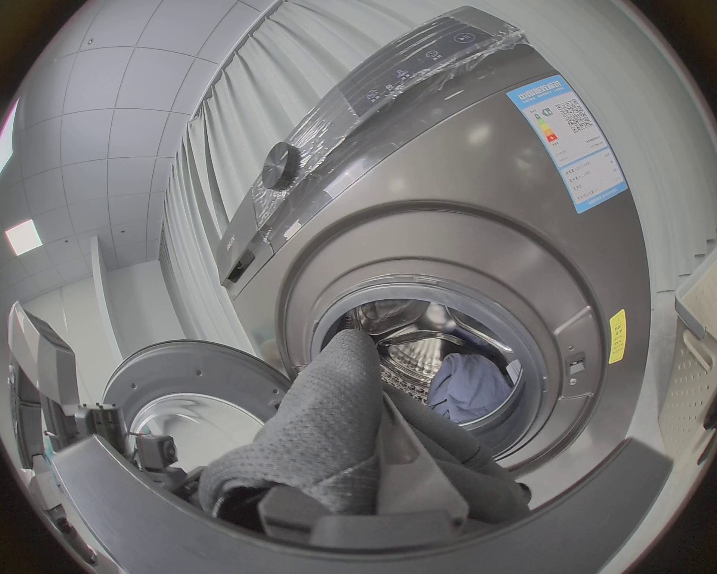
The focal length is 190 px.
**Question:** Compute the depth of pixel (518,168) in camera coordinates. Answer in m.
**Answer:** 0.106 m

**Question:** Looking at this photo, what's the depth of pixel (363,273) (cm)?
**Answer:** 21.2 cm

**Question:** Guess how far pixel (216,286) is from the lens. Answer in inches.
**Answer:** 47.4 in

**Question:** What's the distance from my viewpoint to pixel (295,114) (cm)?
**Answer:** 75.6 cm

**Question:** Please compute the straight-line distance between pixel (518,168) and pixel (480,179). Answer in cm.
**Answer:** 3.2 cm

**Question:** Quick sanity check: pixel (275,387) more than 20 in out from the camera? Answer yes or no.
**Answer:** no

